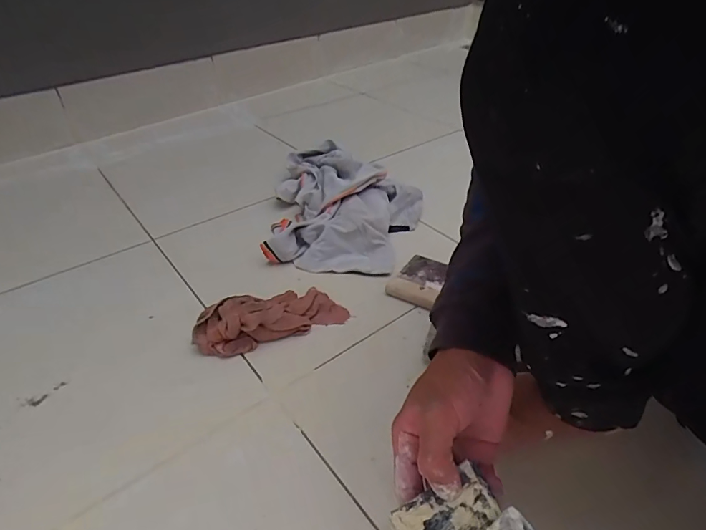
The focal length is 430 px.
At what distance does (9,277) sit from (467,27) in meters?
2.07

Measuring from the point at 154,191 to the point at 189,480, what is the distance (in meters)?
0.86

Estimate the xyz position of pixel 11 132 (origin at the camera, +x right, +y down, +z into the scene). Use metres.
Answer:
(-0.765, -0.298, 0.969)

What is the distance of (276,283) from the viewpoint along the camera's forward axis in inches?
25.20

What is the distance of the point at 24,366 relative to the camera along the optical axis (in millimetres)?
513

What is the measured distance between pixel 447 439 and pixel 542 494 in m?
0.20

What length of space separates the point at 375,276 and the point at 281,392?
0.24 meters

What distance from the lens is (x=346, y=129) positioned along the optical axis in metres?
1.48

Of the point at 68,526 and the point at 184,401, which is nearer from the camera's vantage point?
the point at 68,526

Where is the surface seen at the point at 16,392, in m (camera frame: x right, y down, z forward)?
(-0.383, 0.145, 0.492)

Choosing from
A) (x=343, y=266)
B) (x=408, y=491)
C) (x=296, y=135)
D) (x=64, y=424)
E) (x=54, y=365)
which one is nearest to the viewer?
(x=408, y=491)

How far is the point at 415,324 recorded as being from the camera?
581mm

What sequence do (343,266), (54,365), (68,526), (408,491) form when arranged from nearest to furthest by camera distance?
(408,491) → (68,526) → (54,365) → (343,266)

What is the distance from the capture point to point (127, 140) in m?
1.05

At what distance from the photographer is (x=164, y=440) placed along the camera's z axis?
450 millimetres

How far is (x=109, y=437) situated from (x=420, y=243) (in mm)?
529

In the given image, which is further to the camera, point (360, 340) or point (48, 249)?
point (48, 249)

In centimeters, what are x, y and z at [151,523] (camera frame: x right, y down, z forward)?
(-18.1, 23.3, 38.9)

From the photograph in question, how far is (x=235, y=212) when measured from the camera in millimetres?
825

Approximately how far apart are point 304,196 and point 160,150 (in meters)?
0.49

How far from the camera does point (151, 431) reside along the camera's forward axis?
18.14 inches

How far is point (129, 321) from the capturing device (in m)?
0.58

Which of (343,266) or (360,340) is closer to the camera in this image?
(360,340)
